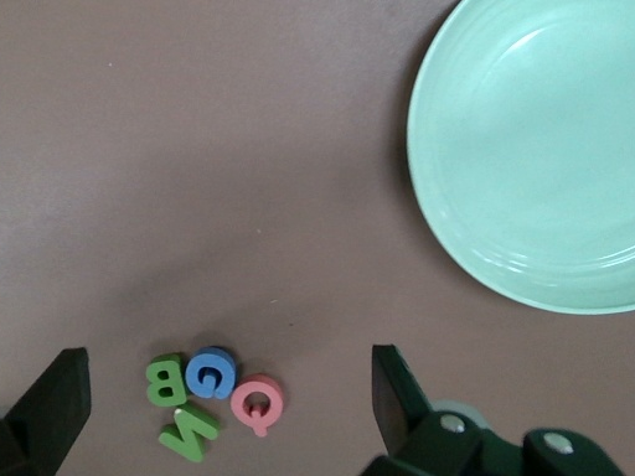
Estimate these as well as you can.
**Would the jaws have to travel up or down in the wrist-cam image to be aimed directly at the mint green plate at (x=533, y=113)? Answer in a sentence.**
To point right at the mint green plate, the image-frame shift for the gripper is up.

**Is the mint green plate leftward or rightward of the gripper? Answer in a sentence.**
Relative to my fingers, the mint green plate is on my right.

**In the direction the gripper is pointing, how far off is the mint green plate? Answer in m. Answer in a sentence.**
In the pointing direction, the distance still to close between the jaws and the mint green plate is 0.112 m.

